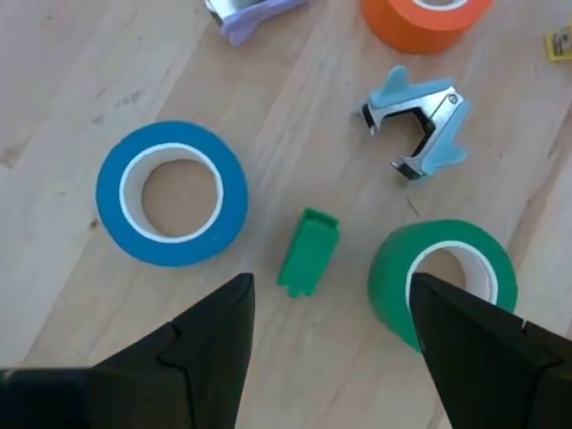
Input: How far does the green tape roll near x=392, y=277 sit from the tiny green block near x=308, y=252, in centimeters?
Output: 3.9
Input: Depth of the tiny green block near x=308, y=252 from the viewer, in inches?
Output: 6.6
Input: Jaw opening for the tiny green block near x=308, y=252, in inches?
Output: 0.7
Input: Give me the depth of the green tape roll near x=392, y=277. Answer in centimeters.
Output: 17.0
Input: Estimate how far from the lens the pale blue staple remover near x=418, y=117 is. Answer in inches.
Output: 7.3
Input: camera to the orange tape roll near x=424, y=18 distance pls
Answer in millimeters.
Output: 177
